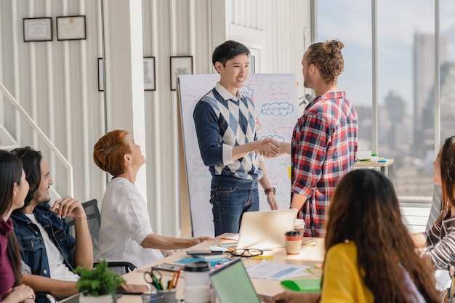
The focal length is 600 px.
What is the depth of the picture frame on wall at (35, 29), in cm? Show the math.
Opposite edges: (23, 29), (52, 29)
Actual size ≈ 27.3 cm
Apparent size = 52 - 23 = 29 px
Depth = focal length * actual size / apparent size = 600 * 27.3 / 29 = 564.8 cm
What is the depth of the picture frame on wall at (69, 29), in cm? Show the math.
Opposite edges: (56, 27), (86, 27)
Actual size ≈ 27.9 cm
Apparent size = 86 - 56 = 30 px
Depth = focal length * actual size / apparent size = 600 * 27.9 / 30 = 558.0 cm
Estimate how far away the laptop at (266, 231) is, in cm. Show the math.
Opposite edges: (239, 231), (294, 227)
Actual size ≈ 25.1 cm
Apparent size = sqrt((294 - 239)^2 + (231 - 227)^2) = 55 px
Depth = focal length * actual size / apparent size = 600 * 25.1 / 55 = 273.8 cm
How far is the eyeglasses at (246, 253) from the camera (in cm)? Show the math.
Opposite edges: (230, 252), (263, 252)
Actual size ≈ 14.7 cm
Apparent size = 263 - 230 = 33 px
Depth = focal length * actual size / apparent size = 600 * 14.7 / 33 = 267.3 cm
